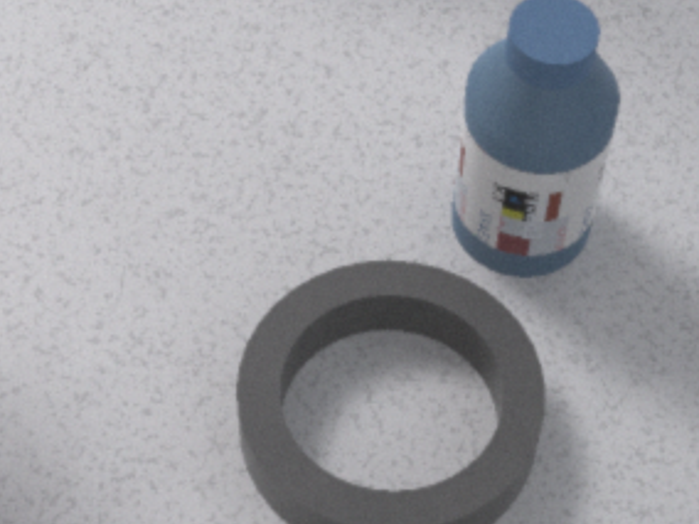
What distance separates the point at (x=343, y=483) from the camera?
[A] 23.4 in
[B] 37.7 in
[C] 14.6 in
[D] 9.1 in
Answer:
[A] 23.4 in
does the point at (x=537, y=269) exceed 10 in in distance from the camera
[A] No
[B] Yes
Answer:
[B] Yes
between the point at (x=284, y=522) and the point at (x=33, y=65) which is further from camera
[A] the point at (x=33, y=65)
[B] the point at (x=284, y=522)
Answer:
[A] the point at (x=33, y=65)
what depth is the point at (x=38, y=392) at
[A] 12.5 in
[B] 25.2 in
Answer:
[B] 25.2 in
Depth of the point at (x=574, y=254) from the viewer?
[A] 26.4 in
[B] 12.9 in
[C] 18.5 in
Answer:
[A] 26.4 in
